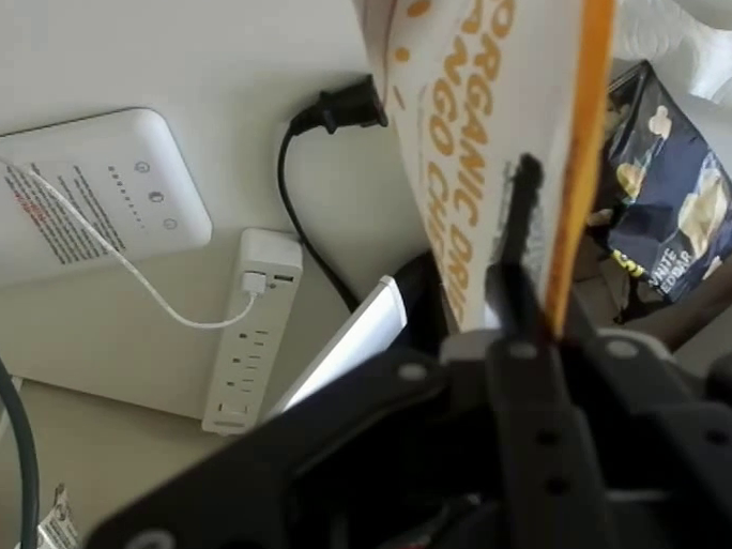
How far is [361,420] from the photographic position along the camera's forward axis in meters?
0.11

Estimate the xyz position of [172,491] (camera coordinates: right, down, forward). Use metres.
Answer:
(-0.023, 0.026, 0.096)

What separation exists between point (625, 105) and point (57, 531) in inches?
17.87

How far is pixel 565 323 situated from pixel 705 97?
375 mm

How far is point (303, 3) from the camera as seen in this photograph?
0.42 metres

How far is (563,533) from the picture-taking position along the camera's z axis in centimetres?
8.0

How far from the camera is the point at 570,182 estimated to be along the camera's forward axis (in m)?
0.14

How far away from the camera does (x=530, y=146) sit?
0.470 feet

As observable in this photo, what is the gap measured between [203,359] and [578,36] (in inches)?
20.45

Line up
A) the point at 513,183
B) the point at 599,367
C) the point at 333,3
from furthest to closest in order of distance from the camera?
the point at 333,3 → the point at 513,183 → the point at 599,367

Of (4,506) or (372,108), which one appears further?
(4,506)

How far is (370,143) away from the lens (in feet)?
1.59

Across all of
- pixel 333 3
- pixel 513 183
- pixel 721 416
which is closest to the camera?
pixel 721 416

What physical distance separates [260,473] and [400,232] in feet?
1.46

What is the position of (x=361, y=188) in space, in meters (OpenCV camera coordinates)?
(-0.003, -0.056, 0.510)

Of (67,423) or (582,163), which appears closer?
(582,163)

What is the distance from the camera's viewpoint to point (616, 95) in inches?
17.78

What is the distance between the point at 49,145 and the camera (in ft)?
1.51

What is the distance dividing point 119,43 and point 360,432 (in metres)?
0.38

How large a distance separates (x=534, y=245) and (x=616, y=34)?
326mm

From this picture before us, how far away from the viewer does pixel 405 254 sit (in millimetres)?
552

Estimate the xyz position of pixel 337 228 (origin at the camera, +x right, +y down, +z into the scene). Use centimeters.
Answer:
(-1.9, -3.2, 53.2)

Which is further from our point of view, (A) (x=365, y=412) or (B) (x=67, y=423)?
(B) (x=67, y=423)
